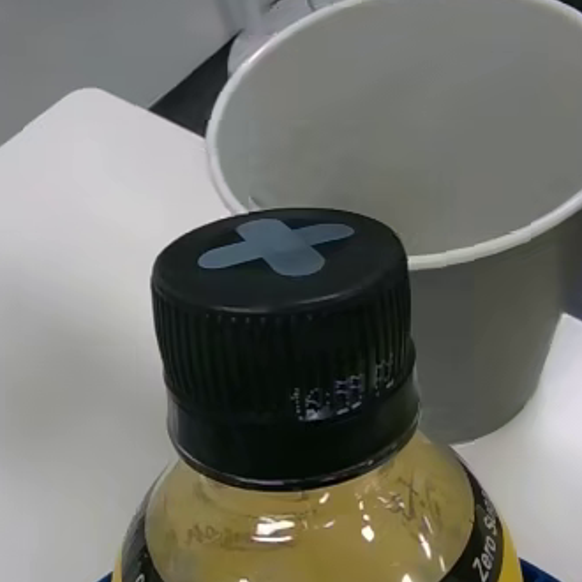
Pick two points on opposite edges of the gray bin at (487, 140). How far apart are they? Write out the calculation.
Real size ≈ 20.7 cm
Opposite edges: (320, 10), (566, 287)
Apparent size = √((566 - 320)² + (287 - 10)²) = 370 px
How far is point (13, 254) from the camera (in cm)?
67.1
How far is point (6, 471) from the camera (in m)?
0.539
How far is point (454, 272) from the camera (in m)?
0.287
